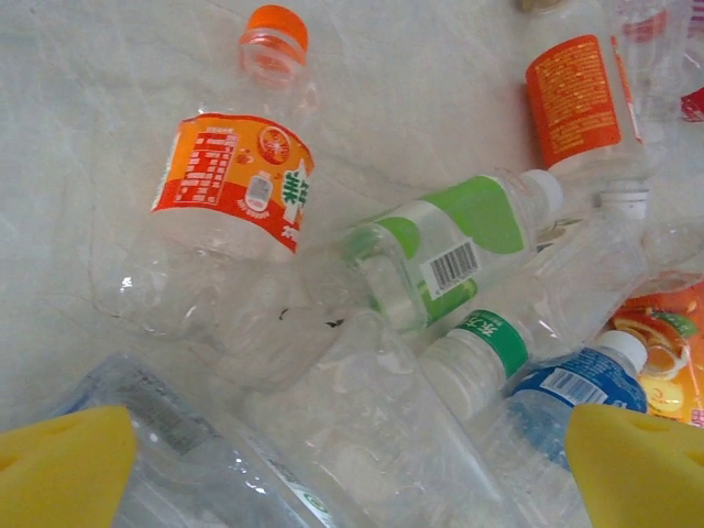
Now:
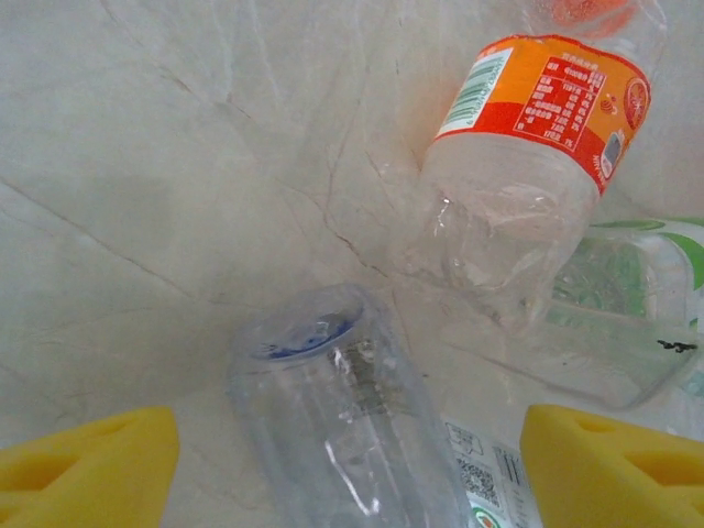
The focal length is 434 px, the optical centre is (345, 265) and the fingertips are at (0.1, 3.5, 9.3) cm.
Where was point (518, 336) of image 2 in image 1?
[227, 350]
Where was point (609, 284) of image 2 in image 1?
[349, 276]
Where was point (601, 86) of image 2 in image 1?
[235, 144]
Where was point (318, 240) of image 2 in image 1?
[94, 325]
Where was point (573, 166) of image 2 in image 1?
[218, 216]
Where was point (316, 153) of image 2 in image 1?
[67, 260]
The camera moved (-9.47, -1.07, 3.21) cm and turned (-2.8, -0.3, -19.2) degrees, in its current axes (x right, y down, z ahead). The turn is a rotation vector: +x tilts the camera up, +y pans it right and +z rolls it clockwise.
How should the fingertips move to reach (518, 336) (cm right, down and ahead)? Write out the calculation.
Same point in image 1: (227, 350)
Lens distortion: small
With the camera's turn undone = (227, 350) rotated by (2.8, 0.3, 19.2) degrees = (212, 286)
Parallax in x = 212 - 518 = -306 px
Pixels from centre = 212 - 345 = -133 px
Depth = (focal length × move right - pixels from centre × move ahead) / parallax = (434 × (-9.47) - (-133) × 3.21) / (-306) = (-4109.98 - (-426.93)) / (-306) = -3683.05 / (-306) = 12.0 cm
Right of the camera = (x - centre x) × depth / focal length = (518 - 345) × 12.0 / 434 = 4.8 cm
Down from the camera = (y - centre y) × depth / focal length = (336 - 265) × 12.0 / 434 = 2.0 cm
From the fingertips = (right, down, depth) - fingertips = (4.8, 2.0, 12.0) - (0.1, 3.5, 9.3) = (4.7, -1.5, 2.7) cm
Would closing now pinch that exact spot? no
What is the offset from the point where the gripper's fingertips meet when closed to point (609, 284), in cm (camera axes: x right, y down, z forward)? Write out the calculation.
Same point in image 1: (349, 276)
Lens distortion: small
With the camera's turn undone = (349, 276) rotated by (2.8, 0.3, 19.2) degrees = (351, 256)
Parallax in x = 351 - 609 = -258 px
Pixels from centre = 351 - 345 = 6 px
Depth = (focal length × move right - pixels from centre × move ahead) / parallax = (434 × (-9.47) - 6 × 3.21) / (-258) = (-4109.98 - 19.26) / (-258) = -4129.24 / (-258) = 16.0 cm
Right of the camera ≈ 9.9 cm
Down from the camera ≈ 0.7 cm
From the fingertips = (right, down, depth) - fingertips = (9.9, 0.7, 16.0) - (0.1, 3.5, 9.3) = (9.8, -2.8, 6.7) cm
Would closing now pinch that exact spot? no
